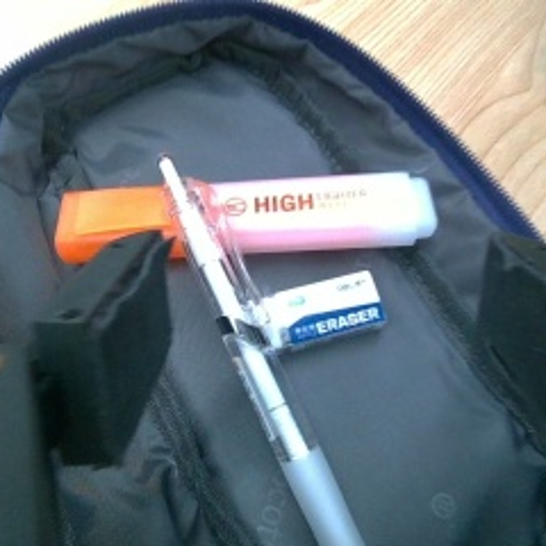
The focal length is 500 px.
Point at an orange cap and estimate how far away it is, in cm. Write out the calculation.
Pixel: (103, 214)
Edges: (59, 228), (172, 220)
Apparent size = sqrt((172 - 59)**2 + (228 - 220)**2) = 113 px
Physical size ~ 3.5 cm
Distance = focal length * physical size / apparent size = 500 * 3.5 / 113 = 15.5 cm
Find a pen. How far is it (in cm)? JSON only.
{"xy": [221, 274], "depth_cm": 14.2}
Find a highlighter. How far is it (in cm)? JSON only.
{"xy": [344, 210], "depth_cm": 15.7}
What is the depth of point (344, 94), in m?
0.183
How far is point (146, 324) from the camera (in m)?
0.092
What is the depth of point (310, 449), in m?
0.131
